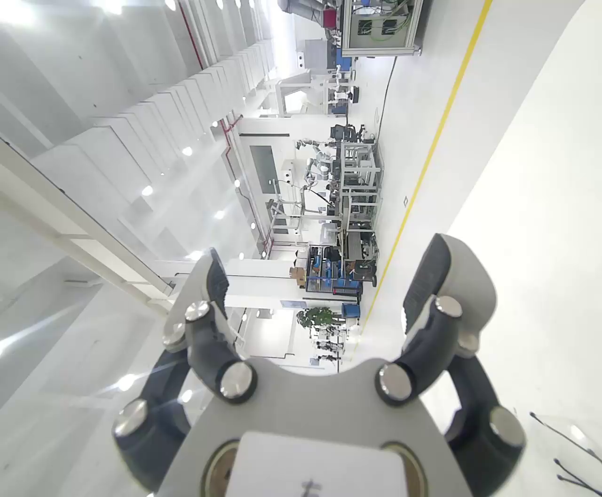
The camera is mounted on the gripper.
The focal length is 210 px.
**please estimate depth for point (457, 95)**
1.67m.

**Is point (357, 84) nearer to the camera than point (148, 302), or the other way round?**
Point (148, 302).

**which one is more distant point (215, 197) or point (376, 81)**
Point (215, 197).

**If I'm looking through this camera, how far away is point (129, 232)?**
3.68m.

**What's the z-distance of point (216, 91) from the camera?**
4.71m.

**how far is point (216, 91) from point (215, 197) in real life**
2.60m.

